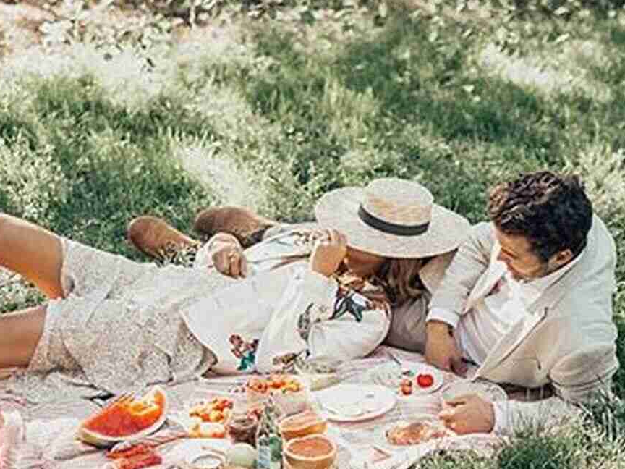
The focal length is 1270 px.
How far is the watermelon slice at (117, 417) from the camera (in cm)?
405.9
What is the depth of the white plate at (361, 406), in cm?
421.9
